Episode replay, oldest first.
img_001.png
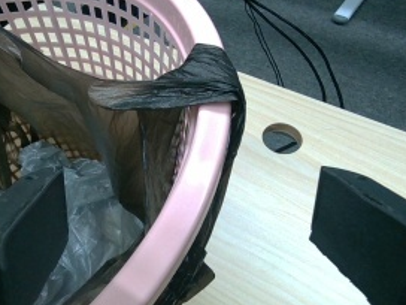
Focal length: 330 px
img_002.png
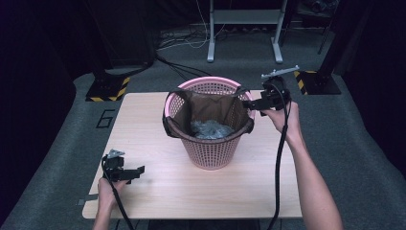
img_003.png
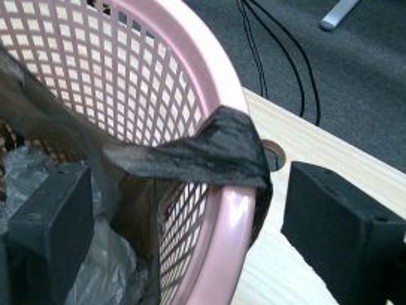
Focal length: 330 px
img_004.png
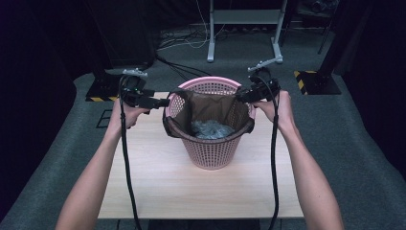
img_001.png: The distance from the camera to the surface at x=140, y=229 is 26 cm.
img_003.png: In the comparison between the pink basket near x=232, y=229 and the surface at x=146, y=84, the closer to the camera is the pink basket near x=232, y=229.
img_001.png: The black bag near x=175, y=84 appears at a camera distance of 12 cm.
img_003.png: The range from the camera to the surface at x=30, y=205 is 7 cm.
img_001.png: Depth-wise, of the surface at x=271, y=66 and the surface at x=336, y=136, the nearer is the surface at x=336, y=136.
